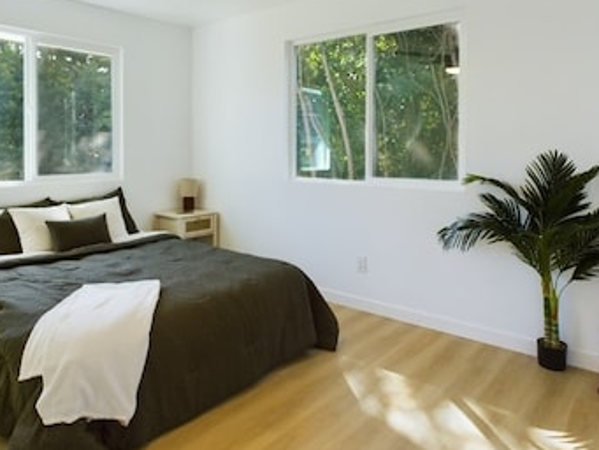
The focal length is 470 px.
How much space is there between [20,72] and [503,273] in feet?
12.8

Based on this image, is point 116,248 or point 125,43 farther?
point 125,43

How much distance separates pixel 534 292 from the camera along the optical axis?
2.97 m

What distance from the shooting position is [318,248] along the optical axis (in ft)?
13.1

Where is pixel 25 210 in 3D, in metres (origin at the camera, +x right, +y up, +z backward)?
(-2.01, 0.13, -3.37)

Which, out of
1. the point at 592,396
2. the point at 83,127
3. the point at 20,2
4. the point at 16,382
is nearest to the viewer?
the point at 16,382

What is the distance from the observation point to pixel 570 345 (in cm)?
288

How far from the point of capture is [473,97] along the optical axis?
3.01 m

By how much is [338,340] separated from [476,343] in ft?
2.94

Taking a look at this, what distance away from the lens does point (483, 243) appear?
10.1 ft

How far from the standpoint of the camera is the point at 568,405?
98.2 inches

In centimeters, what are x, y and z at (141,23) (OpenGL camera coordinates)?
(-153, 196, -421)

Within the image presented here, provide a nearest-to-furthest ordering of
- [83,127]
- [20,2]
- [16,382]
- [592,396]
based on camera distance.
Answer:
[16,382] < [592,396] < [20,2] < [83,127]

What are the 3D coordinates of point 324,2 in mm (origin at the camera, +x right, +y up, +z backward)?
(199, 1853, -3626)

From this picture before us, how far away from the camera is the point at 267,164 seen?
4.23m

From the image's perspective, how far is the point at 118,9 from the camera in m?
3.96

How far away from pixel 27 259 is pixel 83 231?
46cm

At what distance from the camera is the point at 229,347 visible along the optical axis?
246cm

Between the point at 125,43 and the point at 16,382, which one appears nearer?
the point at 16,382

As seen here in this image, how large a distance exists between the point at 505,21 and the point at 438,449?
2412mm

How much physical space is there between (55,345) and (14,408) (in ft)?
1.03

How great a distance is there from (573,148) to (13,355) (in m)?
3.03

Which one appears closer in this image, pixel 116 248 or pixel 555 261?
pixel 555 261
